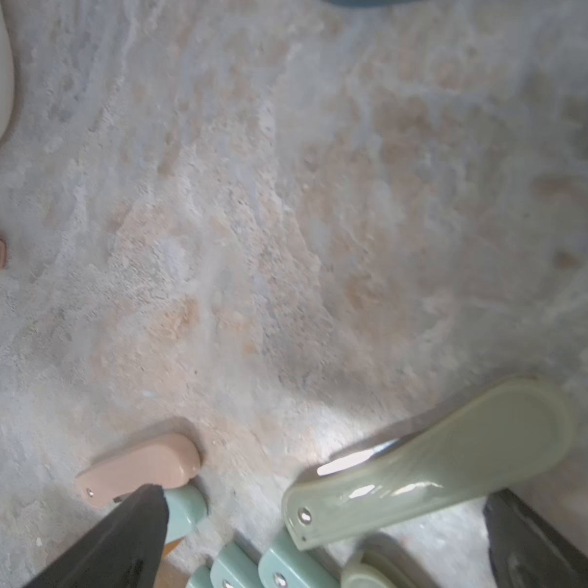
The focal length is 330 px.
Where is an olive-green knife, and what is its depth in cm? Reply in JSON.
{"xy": [503, 437], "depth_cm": 9.1}
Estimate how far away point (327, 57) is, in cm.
10.3
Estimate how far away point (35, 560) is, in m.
0.259
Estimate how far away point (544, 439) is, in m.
0.088
